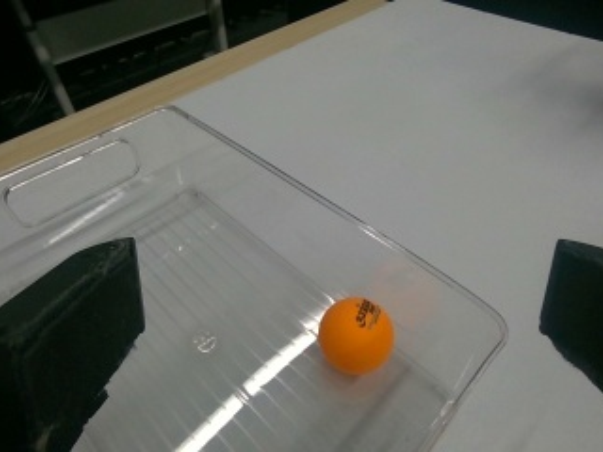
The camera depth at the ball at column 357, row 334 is 20 cm.
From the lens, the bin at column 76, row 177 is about 36 cm away.
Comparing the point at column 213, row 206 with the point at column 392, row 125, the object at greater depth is the point at column 392, row 125.
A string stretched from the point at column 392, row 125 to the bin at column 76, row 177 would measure 30 cm.
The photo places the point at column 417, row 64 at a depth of 50 cm.
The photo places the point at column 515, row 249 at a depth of 29 cm.
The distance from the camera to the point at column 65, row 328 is 6 cm.
